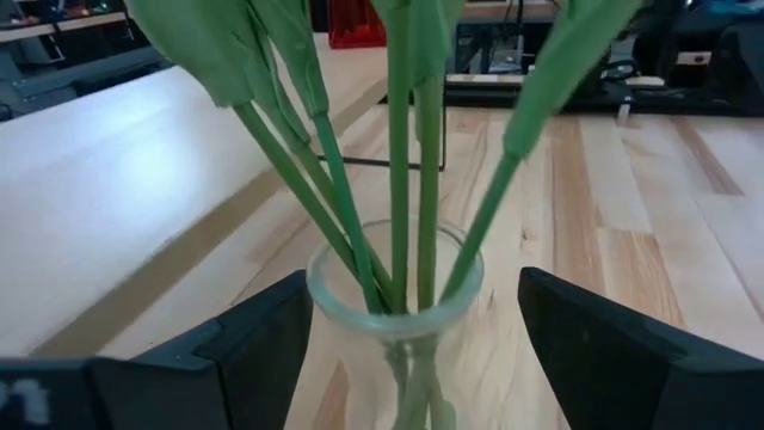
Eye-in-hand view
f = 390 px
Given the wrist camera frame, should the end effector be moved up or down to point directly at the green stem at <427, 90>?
up
